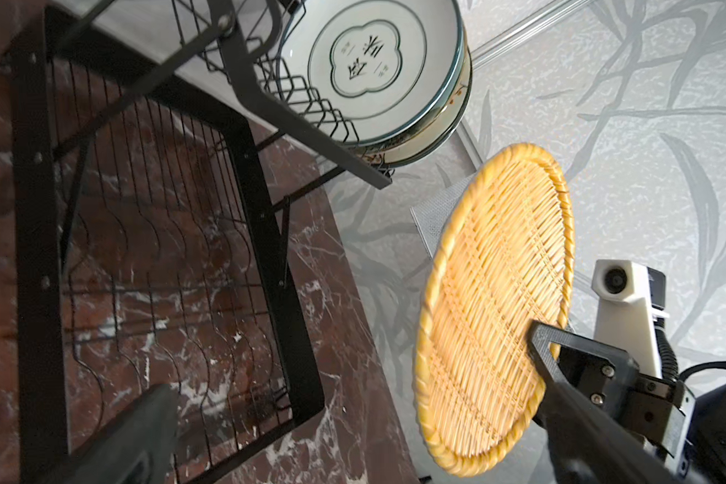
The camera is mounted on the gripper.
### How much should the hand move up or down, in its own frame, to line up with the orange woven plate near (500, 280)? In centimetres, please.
The up/down move of the end effector in its own frame that lines it up with the orange woven plate near (500, 280) is 6.0 centimetres down.

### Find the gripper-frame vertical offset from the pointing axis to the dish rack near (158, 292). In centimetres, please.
For the arm to point straight at the dish rack near (158, 292), its up/down shift in the gripper's own frame is 18.0 centimetres down.

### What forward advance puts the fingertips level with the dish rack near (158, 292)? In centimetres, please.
About 24.7 centimetres along the axis.

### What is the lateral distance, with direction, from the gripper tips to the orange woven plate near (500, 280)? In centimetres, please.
Looks like 8.6 centimetres to the right.

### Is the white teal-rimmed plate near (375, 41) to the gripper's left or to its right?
The white teal-rimmed plate near (375, 41)? right.

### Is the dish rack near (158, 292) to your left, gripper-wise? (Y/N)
Y

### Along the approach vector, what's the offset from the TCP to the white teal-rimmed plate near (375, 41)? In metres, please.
Close to 0.361 metres.

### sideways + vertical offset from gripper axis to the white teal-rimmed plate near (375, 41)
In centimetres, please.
Go 1.7 centimetres to the right and 4.4 centimetres up.

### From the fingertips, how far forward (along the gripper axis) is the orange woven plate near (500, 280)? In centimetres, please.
11.8 centimetres in the pointing direction.

